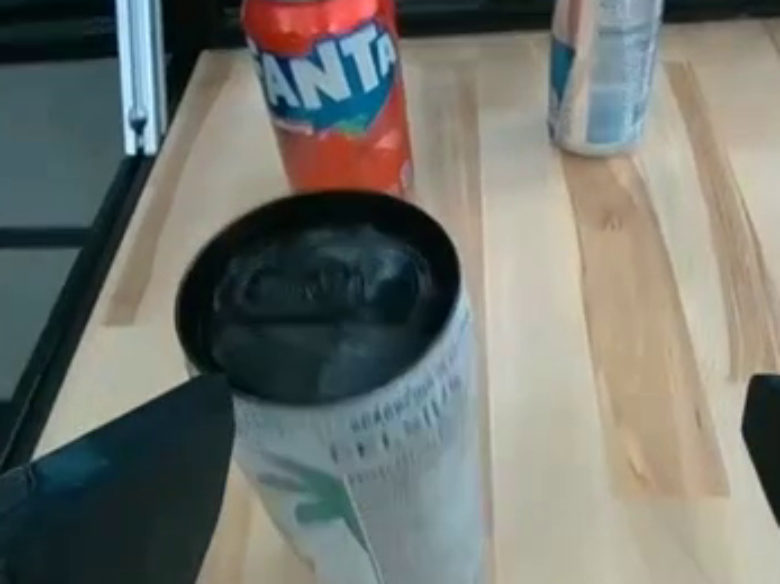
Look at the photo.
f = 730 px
If you moved straight from the lens to each object at the same pace, which trip, to the tall silver can located at 590,68 or the white black-rimmed can located at 356,461, would be quicker? The white black-rimmed can.
In the camera's view, shifting the gripper which way, left or right, would narrow the sideways gap to the tall silver can located at 590,68? Right.
Which is nearer the right edge of the frame, the white black-rimmed can located at 356,461 or the tall silver can located at 590,68? The tall silver can.
